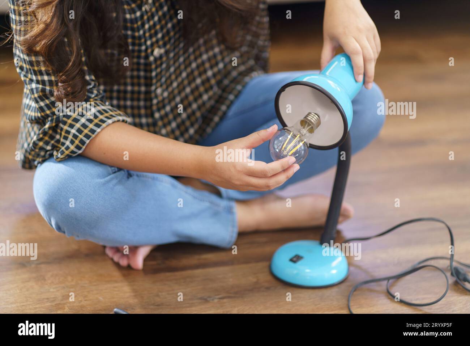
Operator: I'd like the real length of the blue desk lamp, please. Round it. Answer in a sentence.
Robot: It's 1 foot long.
Operator: Find the depth of the blue desk lamp. Round it. Tell me briefly.
Robot: Approximately 4 feet.
Operator: How long would a straight line from the blue jeans at (167, 198) to the blue lamp shade at (321, 101) be? Round it. Answer in a sentence.
Robot: The distance is about 1 foot.
Operator: Where along the depth axis is the blue lamp shade, counting from the camera? Round it. Tell me briefly.
Robot: 4 feet, roughly.
